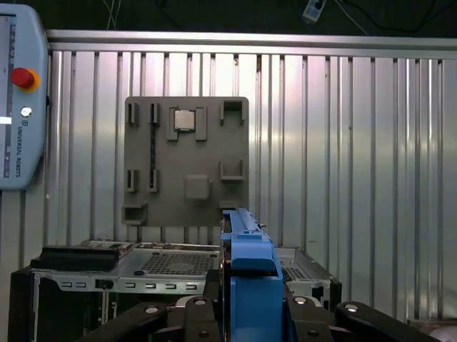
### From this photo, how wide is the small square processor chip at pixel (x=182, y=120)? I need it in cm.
Probably around 3.3 centimetres.

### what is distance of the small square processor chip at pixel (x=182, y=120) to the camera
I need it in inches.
Close to 18.3 inches.

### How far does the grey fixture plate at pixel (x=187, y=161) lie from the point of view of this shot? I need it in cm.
I'd say 47.4 centimetres.

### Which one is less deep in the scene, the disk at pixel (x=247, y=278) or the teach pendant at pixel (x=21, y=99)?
The disk is nearer.

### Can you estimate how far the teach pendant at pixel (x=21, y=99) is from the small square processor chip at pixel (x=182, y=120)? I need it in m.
It's about 0.257 metres.

